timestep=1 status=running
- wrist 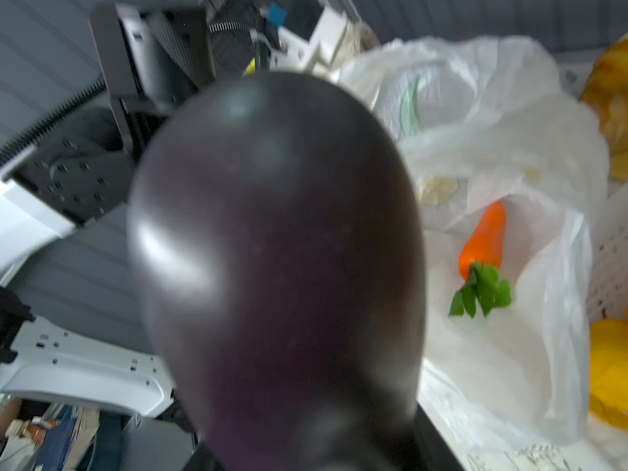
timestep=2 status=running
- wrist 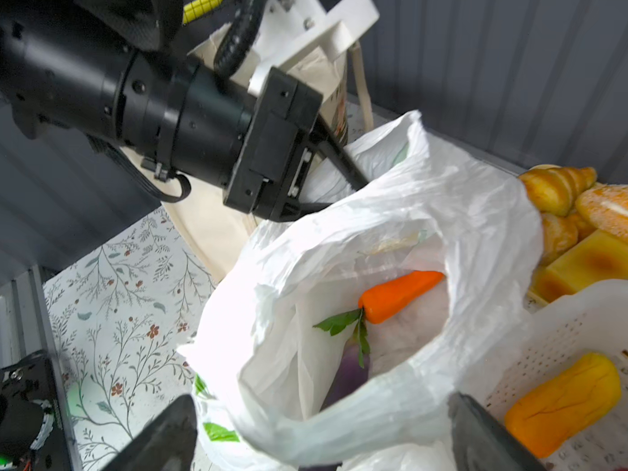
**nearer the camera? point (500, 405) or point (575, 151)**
point (500, 405)

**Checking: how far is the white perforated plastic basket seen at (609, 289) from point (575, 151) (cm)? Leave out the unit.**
27.8

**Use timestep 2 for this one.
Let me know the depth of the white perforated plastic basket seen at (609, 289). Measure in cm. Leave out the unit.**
26.1

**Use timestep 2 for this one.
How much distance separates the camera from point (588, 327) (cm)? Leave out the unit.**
28.0

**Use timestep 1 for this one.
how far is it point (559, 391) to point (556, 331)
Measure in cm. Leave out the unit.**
2.9

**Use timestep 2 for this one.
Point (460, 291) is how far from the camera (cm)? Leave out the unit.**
14.0

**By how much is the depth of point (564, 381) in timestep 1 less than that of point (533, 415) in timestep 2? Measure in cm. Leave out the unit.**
12.2

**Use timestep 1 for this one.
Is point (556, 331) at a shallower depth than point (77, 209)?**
yes

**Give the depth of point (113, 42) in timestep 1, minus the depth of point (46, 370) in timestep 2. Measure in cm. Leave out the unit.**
-24.2

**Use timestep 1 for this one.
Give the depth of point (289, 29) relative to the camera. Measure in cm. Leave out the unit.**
24.0

